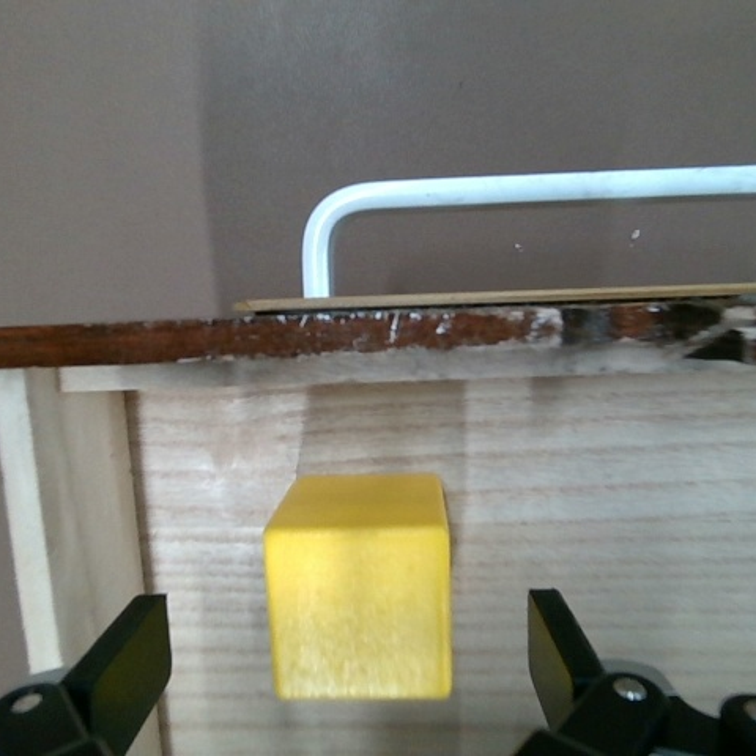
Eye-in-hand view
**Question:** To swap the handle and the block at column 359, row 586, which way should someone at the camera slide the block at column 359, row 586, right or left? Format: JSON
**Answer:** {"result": "right"}

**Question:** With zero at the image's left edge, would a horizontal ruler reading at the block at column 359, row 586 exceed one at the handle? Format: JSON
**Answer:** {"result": "no"}

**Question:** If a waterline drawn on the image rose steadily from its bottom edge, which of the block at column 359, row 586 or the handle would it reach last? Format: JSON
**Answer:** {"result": "the handle"}

